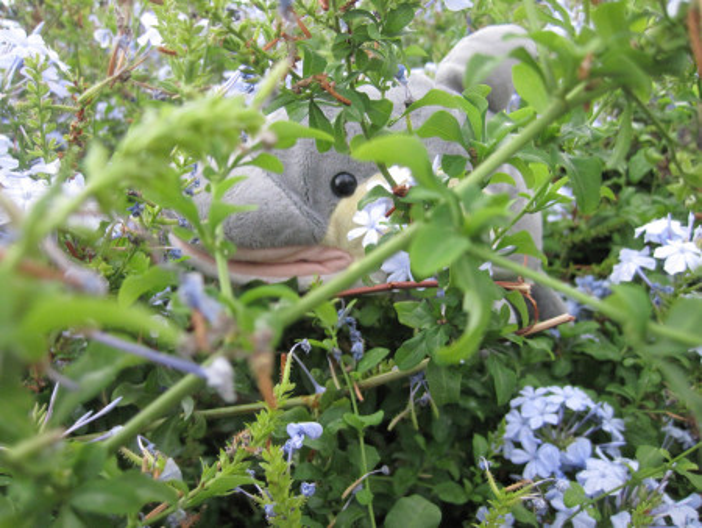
<question>how long is the thing, the green leaf at 88,317</question>
<answer>Somewhere around 43 millimetres.</answer>
<question>Is the green leaf at 88,317 or the brown twig at 323,86 the nearer one?</question>
<answer>It looks like the green leaf is nearer.</answer>
